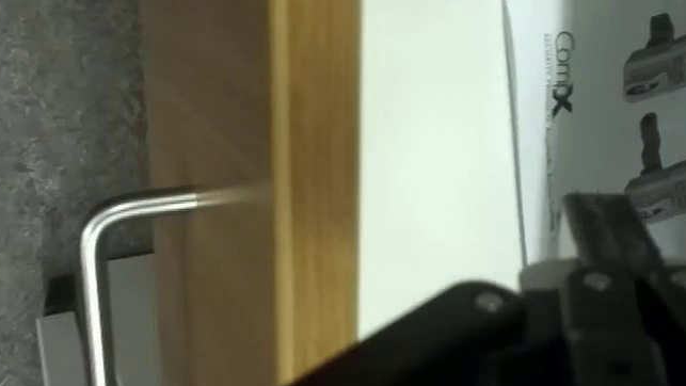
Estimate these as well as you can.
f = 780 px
the printed sheet at (584, 81) distance to camera: 0.318 meters
lens-to-pixel (65, 76) distance: 0.959 meters
farther target (pixel (672, 305), pixel (590, 35)): pixel (590, 35)
viewer distance to pixel (117, 114): 0.996 meters
pixel (44, 277)/pixel (635, 14) farther from lens: pixel (44, 277)
